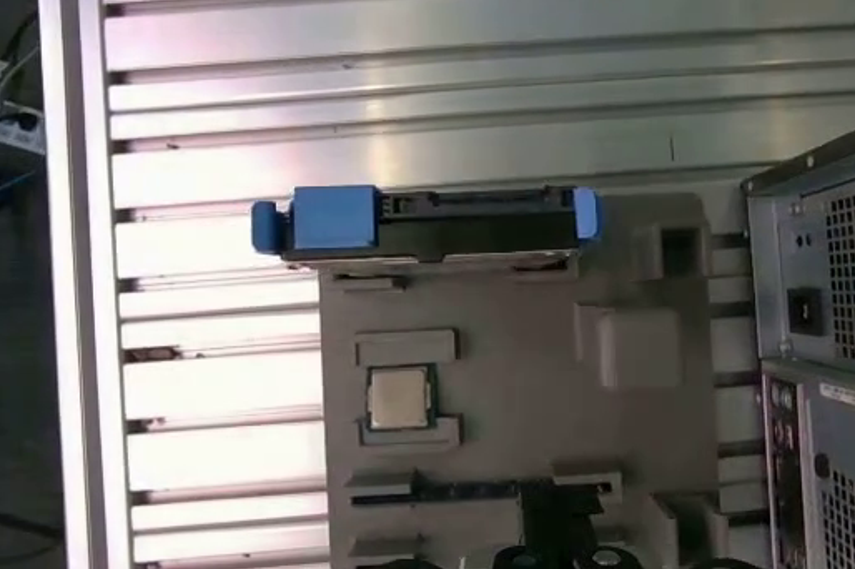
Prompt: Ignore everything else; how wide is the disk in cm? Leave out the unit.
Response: 2.3

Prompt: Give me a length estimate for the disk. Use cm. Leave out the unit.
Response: 11.2

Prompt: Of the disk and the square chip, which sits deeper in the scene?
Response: square chip

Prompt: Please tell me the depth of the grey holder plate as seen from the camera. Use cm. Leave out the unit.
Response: 36.5

